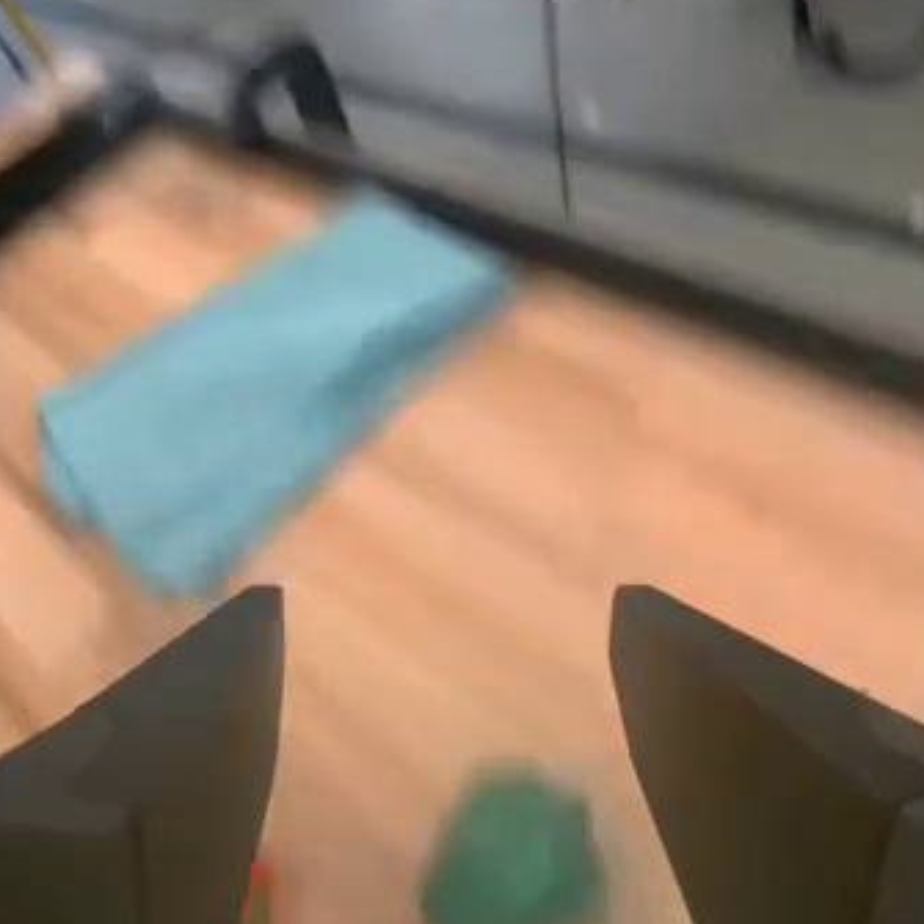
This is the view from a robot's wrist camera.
How far forward, along the gripper's axis, is the light blue cloth at (197, 437) from the tips of the jaws? Roughly is fine. Don't use digits. thirty-one centimetres
Work out how far left or right the light blue cloth at (197, 437) is from the claw. Roughly is fine. Don't use digits. ten centimetres left
